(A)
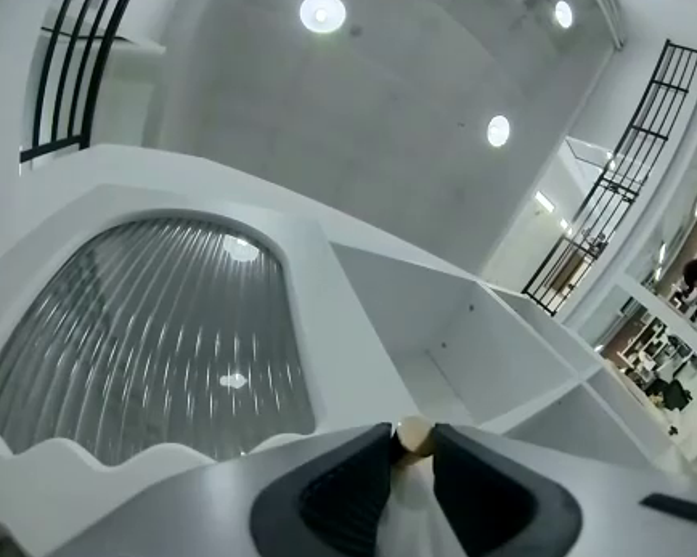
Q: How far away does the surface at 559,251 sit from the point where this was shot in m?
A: 3.68
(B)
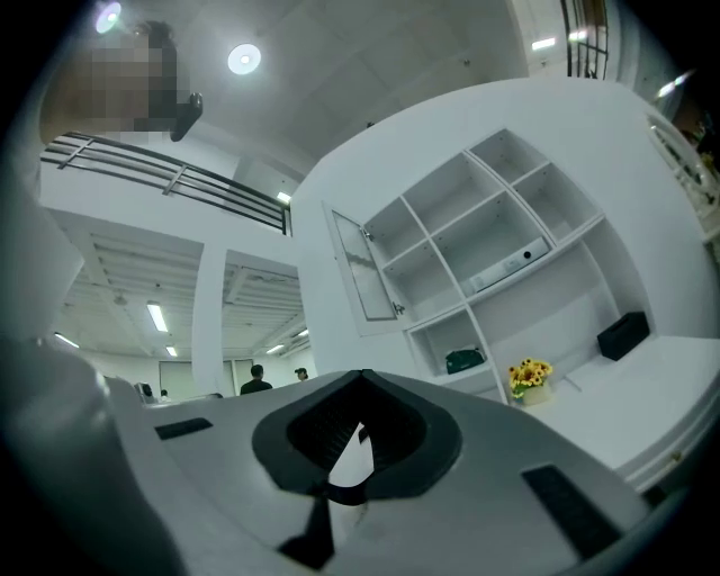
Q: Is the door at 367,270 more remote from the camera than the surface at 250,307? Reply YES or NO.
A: NO
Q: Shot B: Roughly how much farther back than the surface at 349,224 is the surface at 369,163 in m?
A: 0.55
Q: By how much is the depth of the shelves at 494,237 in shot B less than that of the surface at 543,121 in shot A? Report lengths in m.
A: 2.98
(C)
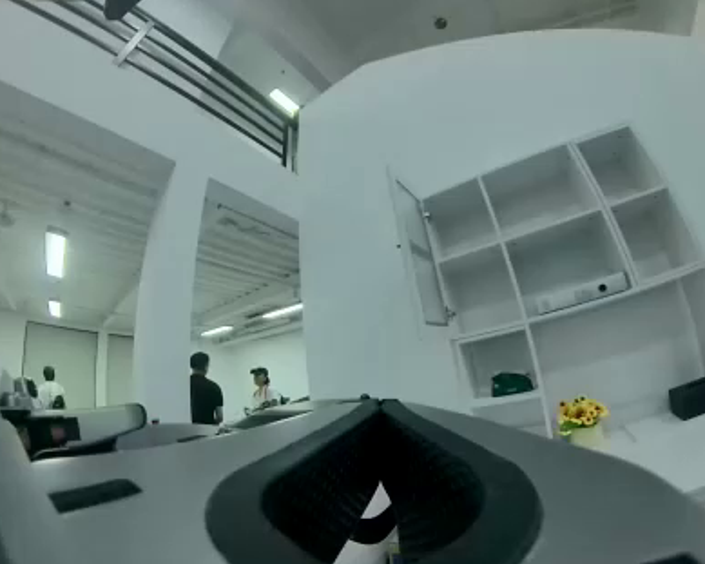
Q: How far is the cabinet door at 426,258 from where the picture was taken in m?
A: 1.01
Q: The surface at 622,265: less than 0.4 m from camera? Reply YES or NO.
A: NO
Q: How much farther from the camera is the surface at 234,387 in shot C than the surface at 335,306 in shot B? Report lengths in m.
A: 4.15
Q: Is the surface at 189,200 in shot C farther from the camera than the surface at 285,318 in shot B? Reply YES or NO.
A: NO
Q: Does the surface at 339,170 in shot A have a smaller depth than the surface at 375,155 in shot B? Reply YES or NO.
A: NO
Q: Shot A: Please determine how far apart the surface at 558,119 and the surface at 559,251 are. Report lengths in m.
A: 3.02
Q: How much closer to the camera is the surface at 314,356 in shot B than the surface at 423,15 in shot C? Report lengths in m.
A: 1.58
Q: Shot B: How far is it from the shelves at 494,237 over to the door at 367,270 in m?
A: 0.69
